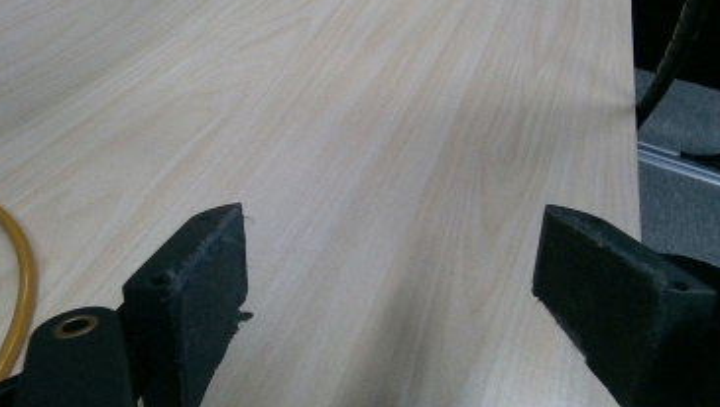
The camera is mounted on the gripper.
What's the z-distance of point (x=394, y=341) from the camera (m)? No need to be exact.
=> 0.16 metres
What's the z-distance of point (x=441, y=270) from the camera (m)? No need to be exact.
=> 0.19 metres
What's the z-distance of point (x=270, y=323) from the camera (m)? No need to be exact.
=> 0.17 metres
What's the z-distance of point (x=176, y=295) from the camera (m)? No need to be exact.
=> 0.07 metres
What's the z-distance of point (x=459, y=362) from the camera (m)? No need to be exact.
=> 0.16 metres
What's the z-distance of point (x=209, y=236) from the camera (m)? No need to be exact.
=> 0.08 metres
